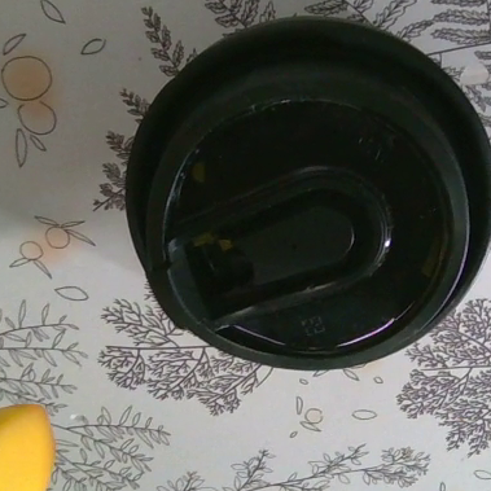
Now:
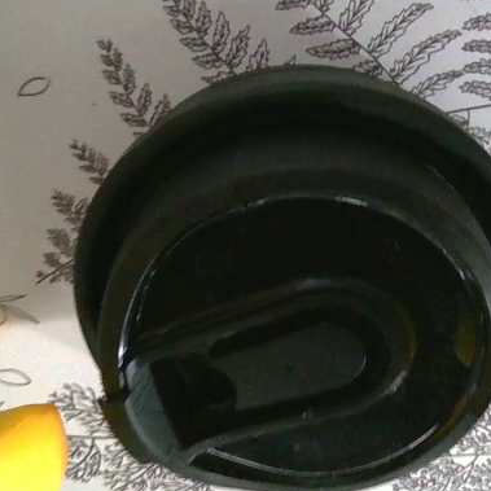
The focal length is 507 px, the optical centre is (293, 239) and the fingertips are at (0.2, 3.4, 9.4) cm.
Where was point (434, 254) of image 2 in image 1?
[401, 145]
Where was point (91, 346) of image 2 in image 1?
[137, 249]
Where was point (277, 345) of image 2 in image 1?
[284, 227]
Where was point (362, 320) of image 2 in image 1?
[348, 203]
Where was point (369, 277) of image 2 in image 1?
[352, 165]
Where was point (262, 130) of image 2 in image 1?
[267, 59]
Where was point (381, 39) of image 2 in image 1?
out of view
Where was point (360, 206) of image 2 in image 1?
[343, 106]
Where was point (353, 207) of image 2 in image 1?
[337, 107]
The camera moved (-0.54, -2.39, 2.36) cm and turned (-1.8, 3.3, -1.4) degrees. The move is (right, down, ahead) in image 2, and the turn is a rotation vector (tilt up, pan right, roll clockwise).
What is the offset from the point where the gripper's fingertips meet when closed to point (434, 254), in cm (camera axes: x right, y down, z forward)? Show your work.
Same point in image 1: (401, 145)
Lens distortion: small
Without the rotation = (401, 145) rotated by (1.8, -3.3, 1.4) degrees = (374, 132)
Parallax in y = 132 - 254 = -122 px
Pixels from centre = 132 - 239 = -107 px
Depth = (focal length * move down - pixels from centre * move ahead) / parallax = (507 * (-2.39) - (-107) * 2.36) / (-122) = (-1211.73 - (-252.52)) / (-122) = -959.21 / (-122) = 7.9 cm
Right of the camera = (x - centre x) * depth / focal length = (434 - 293) * 7.9 / 507 = 2.2 cm
Down from the camera = (y - centre y) * depth / focal length = (254 - 239) * 7.9 / 507 = 0.2 cm
From the fingertips = (right, down, depth) - fingertips = (2.2, 0.2, 7.9) - (0.2, 3.4, 9.4) = (2.0, -3.2, -1.5) cm
Would the fingertips close on that exact spot? no
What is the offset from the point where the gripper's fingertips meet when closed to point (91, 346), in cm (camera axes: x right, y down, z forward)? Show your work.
Same point in image 1: (137, 249)
Lens distortion: small
Without the rotation = (137, 249) rotated by (1.8, -3.3, 1.4) degrees = (104, 229)
Parallax in y = 229 - 346 = -117 px
Pixels from centre = 229 - 239 = -10 px
Depth = (focal length * move down - pixels from centre * move ahead) / parallax = (507 * (-2.39) - (-10) * 2.36) / (-117) = (-1211.73 - (-23.6)) / (-117) = -1188.13 / (-117) = 10.2 cm
Right of the camera = (x - centre x) * depth / focal length = (91 - 293) * 10.2 / 507 = -4.1 cm
Down from the camera = (y - centre y) * depth / focal length = (346 - 239) * 10.2 / 507 = 2.2 cm
From the fingertips = (right, down, depth) - fingertips = (-4.1, 2.2, 10.2) - (0.2, 3.4, 9.4) = (-4.3, -1.2, 0.8) cm
Would the fingertips close on that exact spot? maybe
